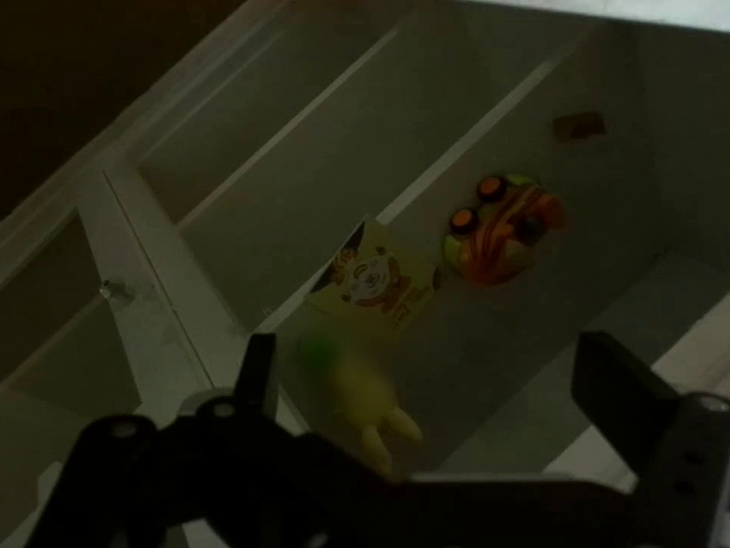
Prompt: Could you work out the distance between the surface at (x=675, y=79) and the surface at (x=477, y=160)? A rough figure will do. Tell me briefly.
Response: About 231 millimetres.

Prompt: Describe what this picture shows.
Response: A dim view past a dark gripper into a pale, box-like space holding a yellow printed book or card, an orange wheeled toy, a blurry yellow toy and a small brownish block.

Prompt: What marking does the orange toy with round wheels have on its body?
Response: It has dark stripes running across its orange body.

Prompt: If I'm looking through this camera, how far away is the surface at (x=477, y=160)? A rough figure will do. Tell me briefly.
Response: The surface at (x=477, y=160) sits about 560 millimetres away.

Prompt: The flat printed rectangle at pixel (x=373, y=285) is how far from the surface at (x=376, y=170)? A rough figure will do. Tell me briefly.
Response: It's about 301 millimetres.

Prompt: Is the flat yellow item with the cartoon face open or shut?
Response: Shut

